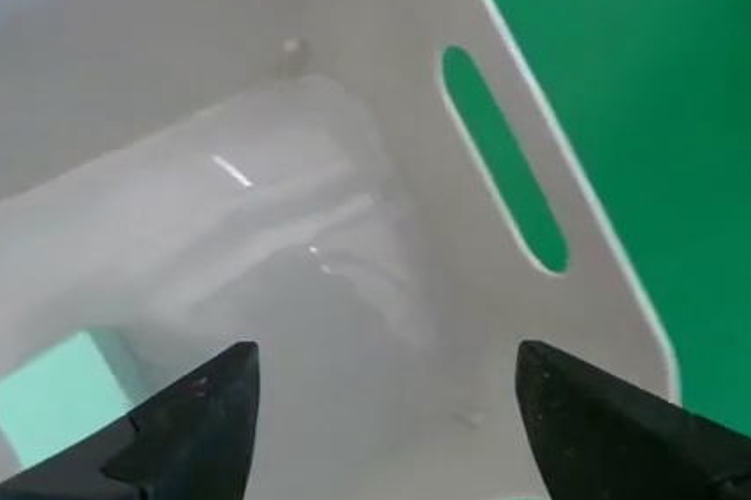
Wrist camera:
To bring the mint cube at pixel column 69, row 391 and the gripper together by moving only the mint cube at pixel column 69, row 391, which way should it go in the camera view: right or left?
(a) right (b) left
a
With pixel x increasing to the right, is the image centre's x minus the mint cube at pixel column 69, row 391's x-coordinate negative or positive?
(a) negative (b) positive
b
